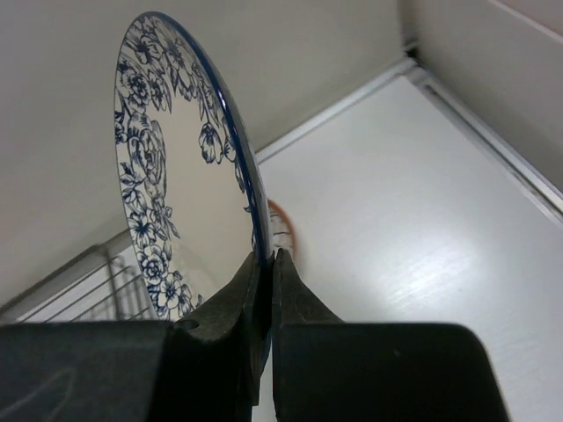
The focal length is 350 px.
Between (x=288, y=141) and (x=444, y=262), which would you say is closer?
(x=444, y=262)

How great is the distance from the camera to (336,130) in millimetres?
550

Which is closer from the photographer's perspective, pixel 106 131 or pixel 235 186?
pixel 235 186

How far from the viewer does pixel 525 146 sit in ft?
1.416

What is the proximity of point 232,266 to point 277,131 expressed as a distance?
0.453 metres

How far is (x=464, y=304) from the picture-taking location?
1.261 feet

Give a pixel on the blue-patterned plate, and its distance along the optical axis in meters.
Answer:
(176, 193), 0.218 meters

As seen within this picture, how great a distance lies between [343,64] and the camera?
0.548m

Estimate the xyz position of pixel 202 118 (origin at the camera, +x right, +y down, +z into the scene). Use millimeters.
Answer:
(-39, -46, 169)

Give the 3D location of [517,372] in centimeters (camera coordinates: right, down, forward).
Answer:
(23.4, 15.8, 34.2)

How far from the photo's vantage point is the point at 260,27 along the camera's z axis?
457mm

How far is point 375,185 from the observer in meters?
0.485

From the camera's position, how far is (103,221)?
0.612 meters

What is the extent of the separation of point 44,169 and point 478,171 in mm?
594

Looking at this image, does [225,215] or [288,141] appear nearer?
[225,215]

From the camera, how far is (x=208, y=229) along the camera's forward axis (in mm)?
194

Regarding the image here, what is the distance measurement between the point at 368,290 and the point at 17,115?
0.487 metres

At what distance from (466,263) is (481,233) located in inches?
1.62
